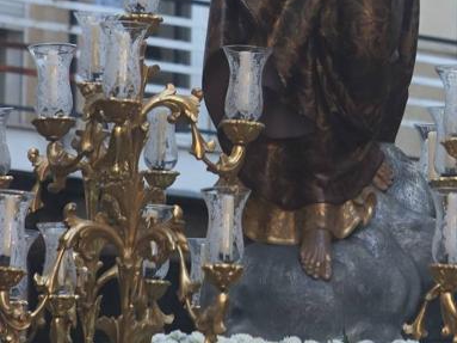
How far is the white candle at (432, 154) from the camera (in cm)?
1666.7
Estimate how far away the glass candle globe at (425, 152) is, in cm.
1700.0
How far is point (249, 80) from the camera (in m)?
13.923
